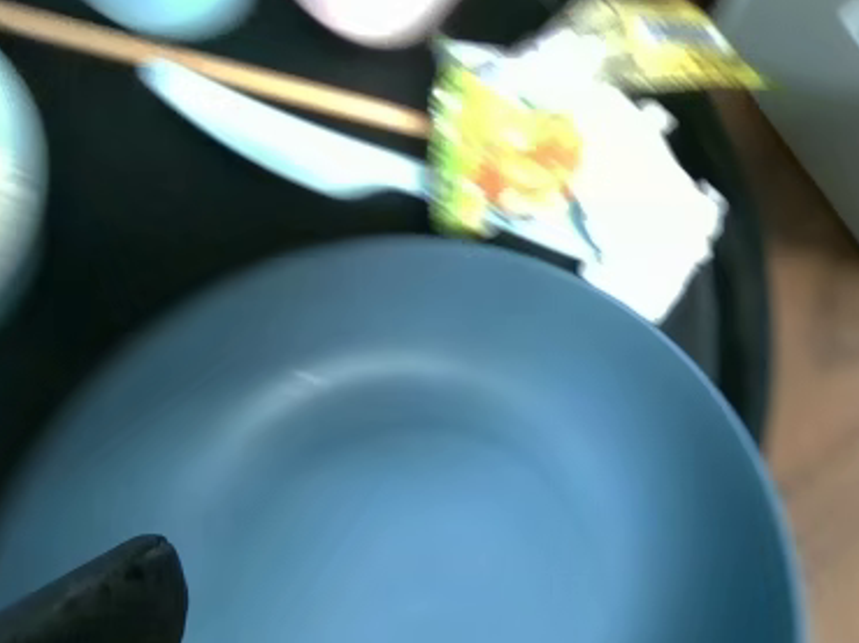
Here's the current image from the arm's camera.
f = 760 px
How far do the fingertips need to slide left or right to match up with the thin wooden stick?
[a] left 0.172 m [b] right 0.172 m
[a] left 0.172 m
Up-down offset from the TCP line to the thin wooden stick, per the wrist camera?
[a] up 0.050 m [b] down 0.050 m
[a] up 0.050 m
Please estimate how far the thin wooden stick lies ahead of the gripper tips along its pointing axis.
[a] 0.185 m [b] 0.086 m
[a] 0.185 m
